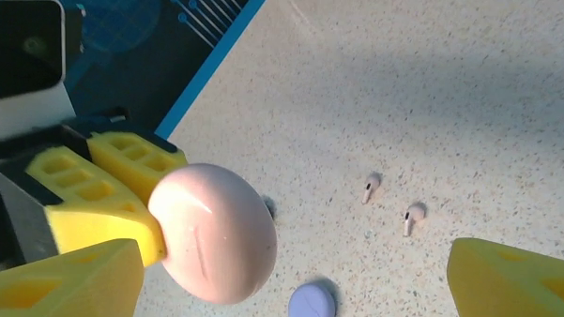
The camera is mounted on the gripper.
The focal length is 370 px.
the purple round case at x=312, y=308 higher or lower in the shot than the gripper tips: Lower
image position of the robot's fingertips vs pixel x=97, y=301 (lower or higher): Higher
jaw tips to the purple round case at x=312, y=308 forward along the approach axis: 0.17 m
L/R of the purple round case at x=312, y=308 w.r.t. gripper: Right
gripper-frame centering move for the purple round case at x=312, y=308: Right: 0.02 m, then down: 0.25 m
